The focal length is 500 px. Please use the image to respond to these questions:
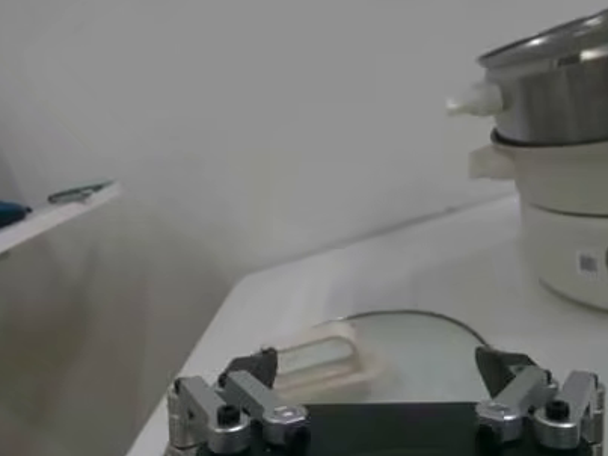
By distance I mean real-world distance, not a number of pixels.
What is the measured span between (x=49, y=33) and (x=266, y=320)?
539mm

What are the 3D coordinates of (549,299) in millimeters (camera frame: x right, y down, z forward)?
(225, 65, 430)

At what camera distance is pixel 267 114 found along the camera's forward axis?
2.482 feet

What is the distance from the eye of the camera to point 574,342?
1.189 ft

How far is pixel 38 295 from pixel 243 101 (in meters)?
0.512

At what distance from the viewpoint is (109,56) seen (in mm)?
767

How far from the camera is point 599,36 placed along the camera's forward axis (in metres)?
0.303

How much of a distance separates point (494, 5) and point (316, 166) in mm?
338

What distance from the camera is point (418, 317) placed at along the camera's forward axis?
485mm

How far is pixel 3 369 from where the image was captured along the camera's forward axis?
978 millimetres

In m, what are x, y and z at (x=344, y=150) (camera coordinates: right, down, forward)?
(0.064, -0.117, 0.754)

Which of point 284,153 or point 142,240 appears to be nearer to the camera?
point 284,153

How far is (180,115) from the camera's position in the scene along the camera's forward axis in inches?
30.61

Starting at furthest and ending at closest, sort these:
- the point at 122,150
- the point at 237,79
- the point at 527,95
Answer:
1. the point at 122,150
2. the point at 237,79
3. the point at 527,95

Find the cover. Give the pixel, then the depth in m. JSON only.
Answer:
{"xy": [393, 348], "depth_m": 0.452}

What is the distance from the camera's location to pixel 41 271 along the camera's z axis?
900mm

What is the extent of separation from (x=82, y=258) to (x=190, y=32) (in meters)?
0.421

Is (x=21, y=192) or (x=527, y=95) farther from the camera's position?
(x=21, y=192)
